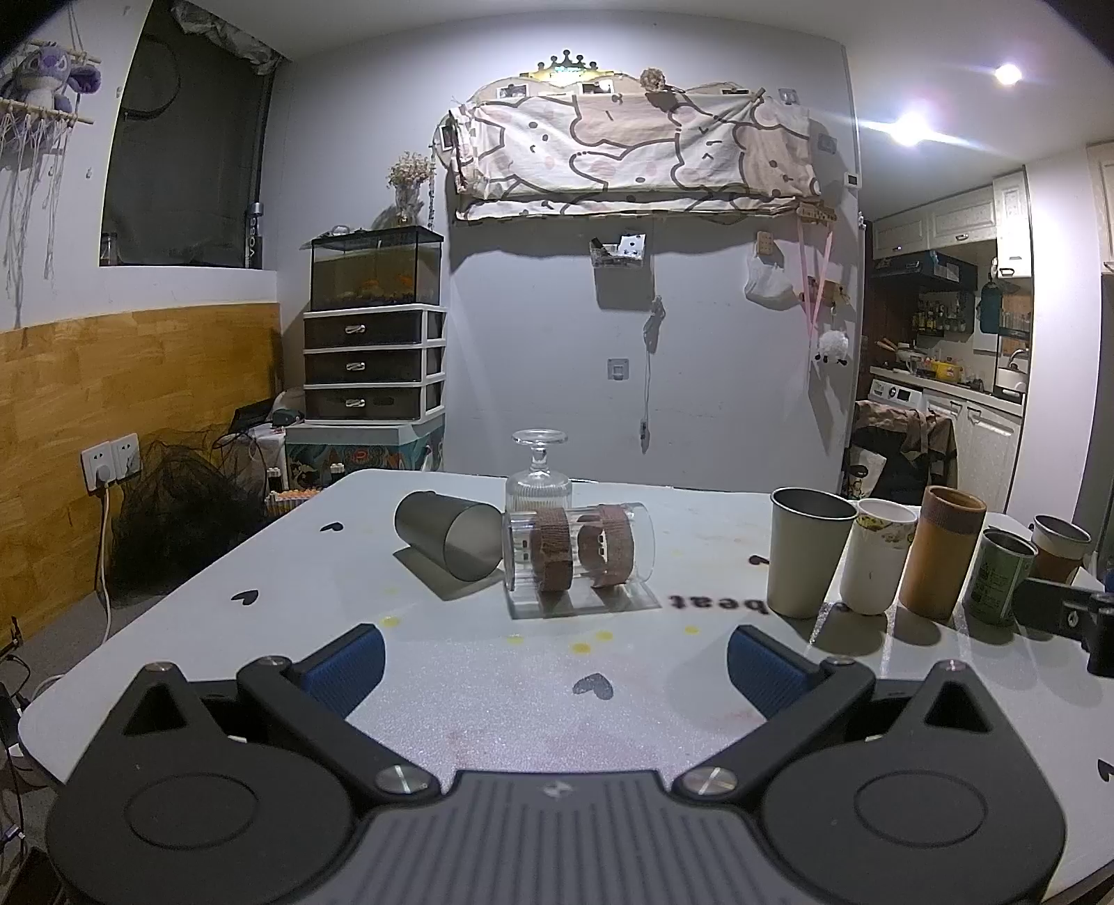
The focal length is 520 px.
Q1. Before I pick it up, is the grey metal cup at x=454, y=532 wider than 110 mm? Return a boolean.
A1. False

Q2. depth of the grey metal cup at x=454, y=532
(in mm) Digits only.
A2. 458

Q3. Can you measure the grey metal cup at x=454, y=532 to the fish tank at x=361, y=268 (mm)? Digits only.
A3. 980

